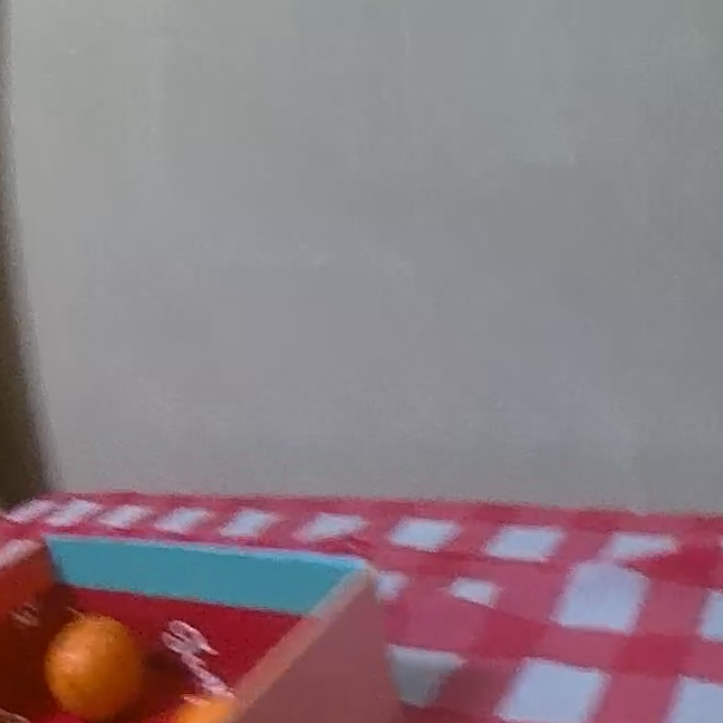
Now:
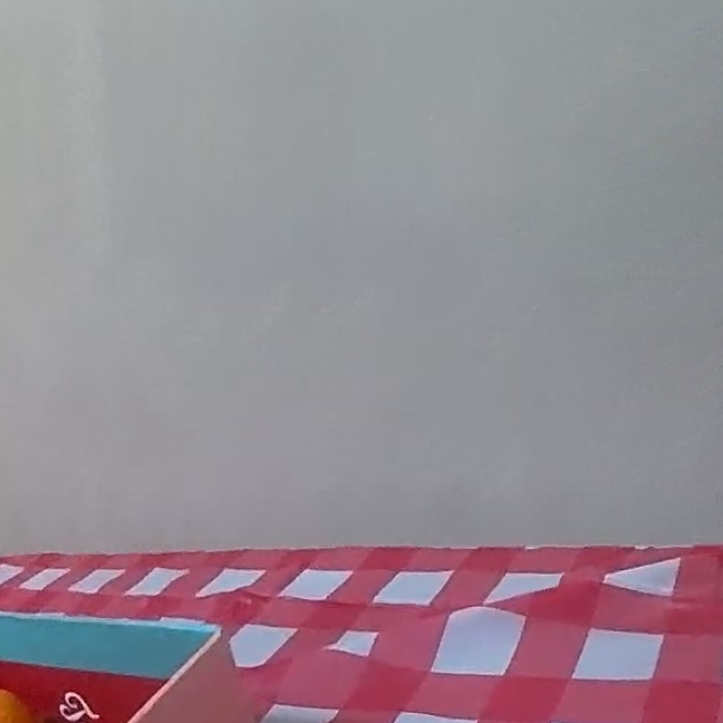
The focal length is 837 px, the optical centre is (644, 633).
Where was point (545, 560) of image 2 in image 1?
[655, 524]
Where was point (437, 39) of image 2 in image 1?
[569, 7]
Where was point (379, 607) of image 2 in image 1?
[493, 559]
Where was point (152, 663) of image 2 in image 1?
[282, 596]
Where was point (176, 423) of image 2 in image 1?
[271, 368]
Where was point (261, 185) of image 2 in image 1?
[378, 137]
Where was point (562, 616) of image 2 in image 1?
[682, 577]
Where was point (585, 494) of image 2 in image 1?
[689, 464]
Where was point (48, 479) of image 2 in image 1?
[127, 418]
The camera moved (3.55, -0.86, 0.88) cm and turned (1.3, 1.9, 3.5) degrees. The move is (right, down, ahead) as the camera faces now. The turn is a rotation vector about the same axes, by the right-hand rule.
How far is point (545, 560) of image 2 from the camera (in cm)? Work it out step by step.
Match in image 1: (655, 524)
Lens distortion: small
Corrected for the turn = (655, 524) rotated by (-1.3, -1.9, -3.5) degrees = (621, 544)
Parallax in x = 621 - 545 = 76 px
Pixels from centre = 621 - 644 = -23 px
Depth = (focal length * move right - pixels from centre * move ahead) / parallax = (837 * 3.55 - (-23) * 0.88) / 76 = (2971.35 - (-20.24)) / 76 = 2991.59 / 76 = 39.4 cm
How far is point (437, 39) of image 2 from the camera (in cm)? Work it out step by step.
Match in image 1: (569, 7)
Lens distortion: too large to triangulate
Depth ~ 33.2 cm
